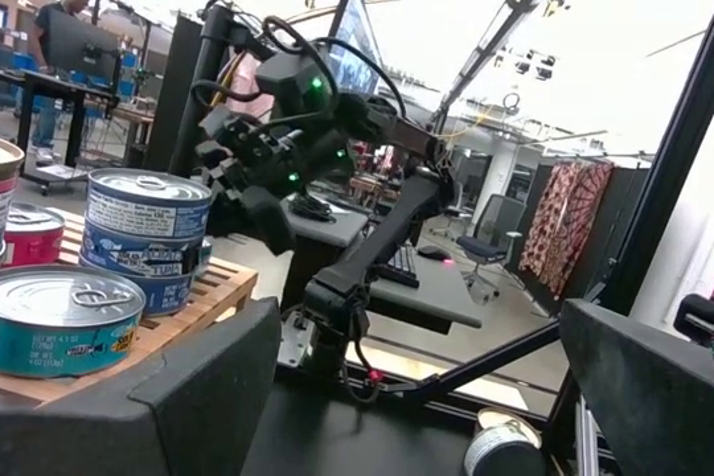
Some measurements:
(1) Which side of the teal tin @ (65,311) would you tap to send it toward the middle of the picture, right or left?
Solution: left
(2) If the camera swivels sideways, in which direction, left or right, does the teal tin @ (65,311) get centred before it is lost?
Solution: left
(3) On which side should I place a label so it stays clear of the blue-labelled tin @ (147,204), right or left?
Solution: right
